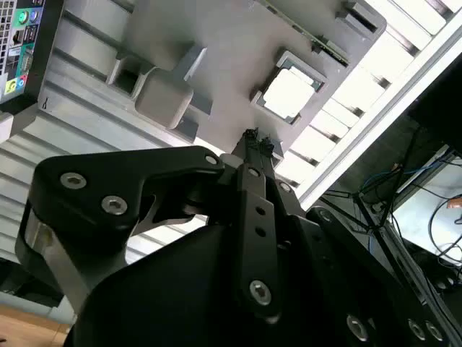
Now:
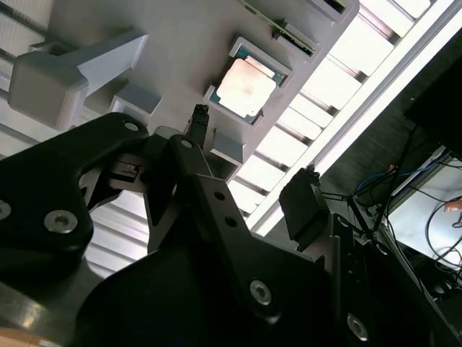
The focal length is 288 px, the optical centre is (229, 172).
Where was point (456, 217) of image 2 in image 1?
[458, 214]
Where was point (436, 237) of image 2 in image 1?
[438, 233]
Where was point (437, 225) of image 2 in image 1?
[439, 222]
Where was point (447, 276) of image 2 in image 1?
[449, 272]
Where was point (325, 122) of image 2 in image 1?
[351, 122]
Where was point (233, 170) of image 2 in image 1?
[274, 165]
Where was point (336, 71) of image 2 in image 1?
[363, 78]
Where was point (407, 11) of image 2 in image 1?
[426, 29]
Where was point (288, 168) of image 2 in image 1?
[317, 163]
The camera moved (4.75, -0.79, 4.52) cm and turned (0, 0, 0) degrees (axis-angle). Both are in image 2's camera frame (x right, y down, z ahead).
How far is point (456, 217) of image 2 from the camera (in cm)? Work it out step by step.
In image 1: (458, 214)
Lens distortion: small
With the camera's turn undone = (458, 214) rotated by (0, 0, 0) degrees = (458, 214)
Disparity in y = 214 − 217 = -3 px, too small to triangulate
Estimated depth ≈ 127.8 cm
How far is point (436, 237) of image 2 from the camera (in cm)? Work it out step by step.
In image 1: (438, 233)
Lens distortion: small
With the camera's turn undone = (438, 233) rotated by (0, 0, 0) degrees = (438, 233)
Disparity in y = 233 − 237 = -4 px, too small to triangulate
Estimated depth ≈ 134.8 cm
